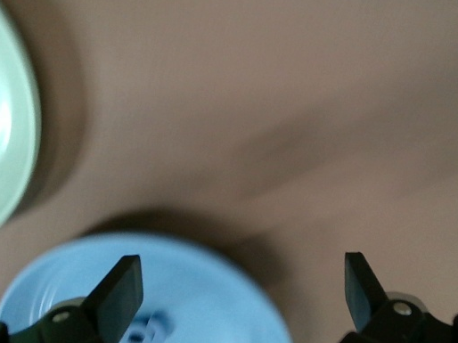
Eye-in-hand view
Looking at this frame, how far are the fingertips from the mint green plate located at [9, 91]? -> 16.7 centimetres
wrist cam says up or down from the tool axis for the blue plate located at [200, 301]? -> down
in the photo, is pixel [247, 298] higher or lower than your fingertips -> lower
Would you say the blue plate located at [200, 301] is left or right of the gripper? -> left
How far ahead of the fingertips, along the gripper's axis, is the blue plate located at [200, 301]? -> 6.7 centimetres
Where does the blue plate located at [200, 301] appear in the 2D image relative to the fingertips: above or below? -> below
